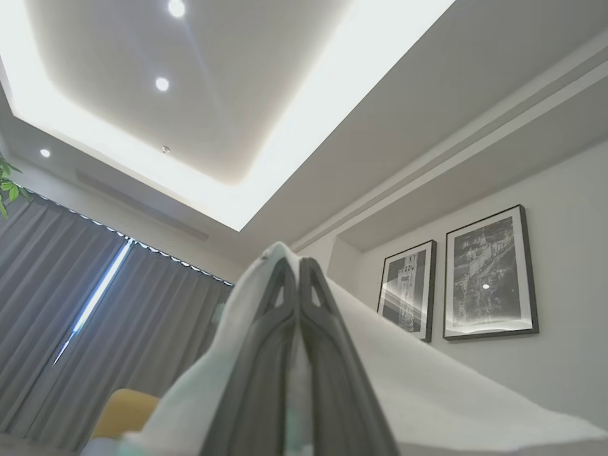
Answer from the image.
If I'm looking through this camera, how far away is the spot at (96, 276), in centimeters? 309.8 cm or so.
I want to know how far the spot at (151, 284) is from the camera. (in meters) Maybe 3.349 m.
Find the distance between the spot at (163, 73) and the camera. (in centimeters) Close to 207.1 cm.
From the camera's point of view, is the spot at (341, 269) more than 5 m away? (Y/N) N
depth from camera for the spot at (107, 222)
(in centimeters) The spot at (107, 222) sits about 332.1 cm away.
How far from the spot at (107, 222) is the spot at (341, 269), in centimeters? Roughly 265.3 cm in a straight line.
